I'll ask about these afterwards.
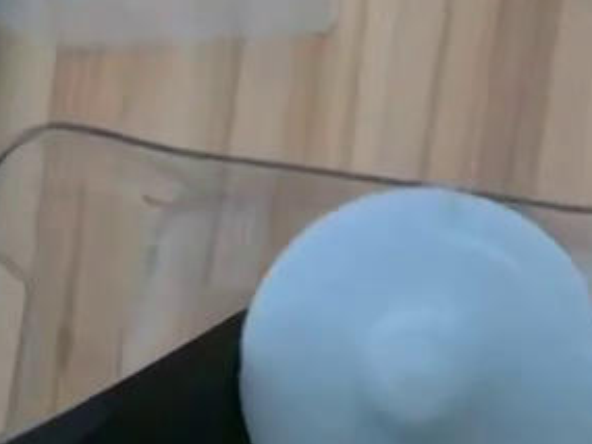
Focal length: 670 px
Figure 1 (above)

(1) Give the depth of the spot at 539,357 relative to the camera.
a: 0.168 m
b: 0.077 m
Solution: b
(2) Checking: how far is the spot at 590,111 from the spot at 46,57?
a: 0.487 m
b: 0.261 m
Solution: b
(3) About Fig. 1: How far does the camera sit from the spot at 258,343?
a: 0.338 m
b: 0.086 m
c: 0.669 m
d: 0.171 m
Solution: b
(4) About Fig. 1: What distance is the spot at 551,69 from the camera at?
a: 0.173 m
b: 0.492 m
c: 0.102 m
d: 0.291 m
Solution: d
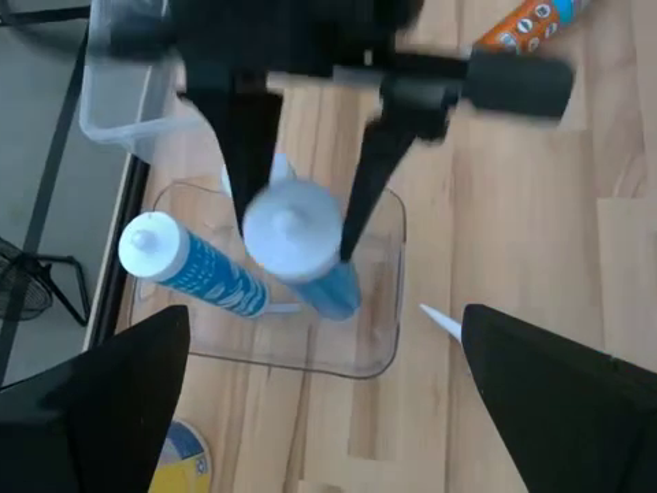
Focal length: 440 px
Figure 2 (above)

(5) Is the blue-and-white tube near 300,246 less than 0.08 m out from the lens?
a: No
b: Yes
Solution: a
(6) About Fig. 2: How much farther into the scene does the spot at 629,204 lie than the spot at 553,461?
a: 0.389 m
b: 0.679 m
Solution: a
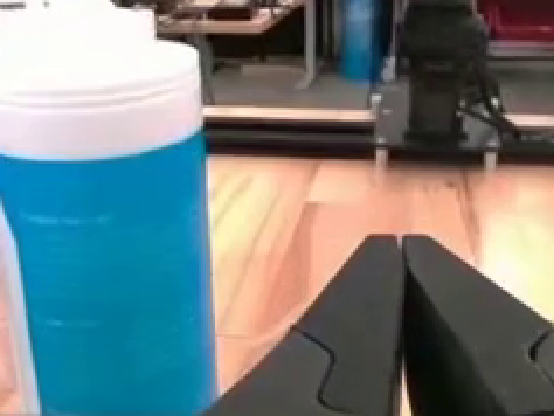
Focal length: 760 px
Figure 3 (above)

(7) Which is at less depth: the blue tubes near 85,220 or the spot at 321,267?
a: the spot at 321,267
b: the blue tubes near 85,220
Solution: b
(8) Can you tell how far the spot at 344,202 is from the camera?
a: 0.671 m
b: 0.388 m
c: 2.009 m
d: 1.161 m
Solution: a
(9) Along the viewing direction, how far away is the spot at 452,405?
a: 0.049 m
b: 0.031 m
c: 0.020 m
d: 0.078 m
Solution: d
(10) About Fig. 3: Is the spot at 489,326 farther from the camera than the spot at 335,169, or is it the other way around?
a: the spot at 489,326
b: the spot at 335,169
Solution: b
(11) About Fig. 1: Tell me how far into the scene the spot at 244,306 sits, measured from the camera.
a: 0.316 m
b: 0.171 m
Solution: a
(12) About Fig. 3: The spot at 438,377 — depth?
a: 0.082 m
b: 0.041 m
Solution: a
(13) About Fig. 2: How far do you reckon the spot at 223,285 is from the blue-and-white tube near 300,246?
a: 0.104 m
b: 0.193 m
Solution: b
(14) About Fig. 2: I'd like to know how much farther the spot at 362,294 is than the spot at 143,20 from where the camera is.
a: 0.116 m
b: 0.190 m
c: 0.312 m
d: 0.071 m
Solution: c
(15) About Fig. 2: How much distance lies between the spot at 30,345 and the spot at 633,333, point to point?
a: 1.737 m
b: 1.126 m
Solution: a
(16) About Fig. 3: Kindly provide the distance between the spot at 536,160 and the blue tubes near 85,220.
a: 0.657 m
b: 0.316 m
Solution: a
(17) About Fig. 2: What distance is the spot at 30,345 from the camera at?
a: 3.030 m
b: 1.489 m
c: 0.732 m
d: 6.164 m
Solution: b
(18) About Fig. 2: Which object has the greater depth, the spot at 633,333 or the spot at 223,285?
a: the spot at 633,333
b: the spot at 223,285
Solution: a
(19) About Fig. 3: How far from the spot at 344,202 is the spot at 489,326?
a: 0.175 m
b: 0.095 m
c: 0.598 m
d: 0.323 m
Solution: c
